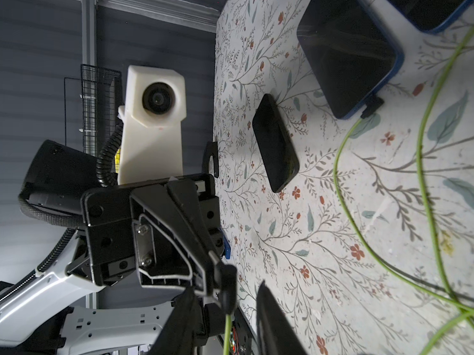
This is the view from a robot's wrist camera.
**Question:** how far in front of the tool tip is the blue-edged phone at column 349, row 55, along the approach
A: 29cm B: 47cm C: 77cm D: 18cm
**Answer:** D

**Question:** fingertip offset to the small black plug at column 223, row 281 in gripper frame?
**Answer:** Left 0cm, up 1cm, forward 0cm.

**Question:** To point the jaws dead-on at the blue-edged phone at column 349, row 55, how much should they move horizontally and vertically in the gripper's own frame?
A: right 12cm, up 9cm B: left 12cm, down 9cm C: left 12cm, up 9cm D: right 12cm, down 9cm
**Answer:** A

